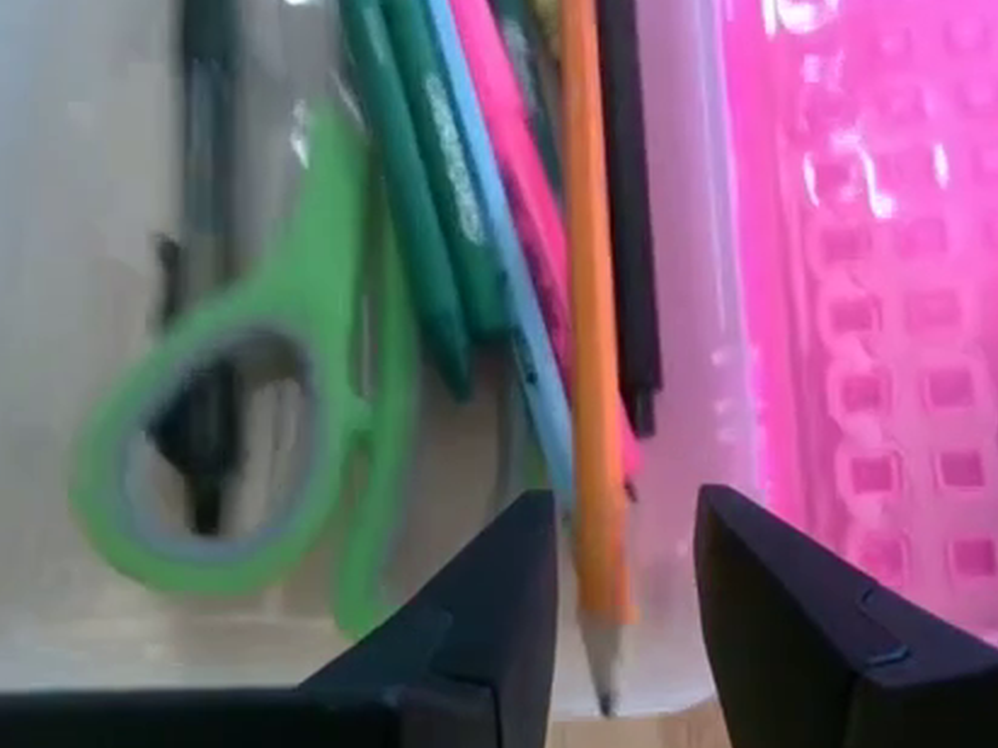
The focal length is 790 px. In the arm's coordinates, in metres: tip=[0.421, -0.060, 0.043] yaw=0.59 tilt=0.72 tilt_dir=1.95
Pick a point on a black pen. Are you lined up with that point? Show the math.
Black pen: at (633, 395)
Going straight down, the gripper lands at: (567, 554)
Offset right in the picture ~ 0.008 m
Offset up in the picture ~ 0.026 m
Picture right, in the arm's axes = (cos(yaw), sin(yaw)) = (cos(0.59), sin(0.59)) = (0.831, 0.556)
Picture up, in the arm's axes = (-sin(yaw), cos(yaw)) = (-0.556, 0.831)
Move = offset right * picture right + offset up * picture up = 0.008 * (0.831, 0.556) + 0.026 * (-0.556, 0.831) = (-0.008, 0.026) m
Goal = tip + move = (0.421, -0.060) + (-0.008, 0.026) = (0.413, -0.034) m
Distance to move = sqrt((-0.008)**2 + 0.026**2) = 0.027 m
Lined up (within 0.02 m)? 0.027 >= 0.02, so no
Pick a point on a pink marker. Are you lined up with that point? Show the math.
Pink marker: at (536, 211)
Going straight down, the gripper lands at: (567, 554)
Offset right in the picture ~ -0.010 m
Offset up in the picture ~ 0.060 m
Picture right, in the arm's axes = (cos(yaw), sin(yaw)) = (cos(0.59), sin(0.59)) = (0.831, 0.556)
Picture up, in the arm's axes = (-sin(yaw), cos(yaw)) = (-0.556, 0.831)
Move = offset right * picture right + offset up * picture up = -0.010 * (0.831, 0.556) + 0.060 * (-0.556, 0.831) = (-0.042, 0.044) m
Goal = tip + move = (0.421, -0.060) + (-0.042, 0.044) = (0.379, -0.016) m
Distance to move = sqrt((-0.042)**2 + 0.044**2) = 0.061 m
Lined up (within 0.02 m)? 0.061 >= 0.02, so no
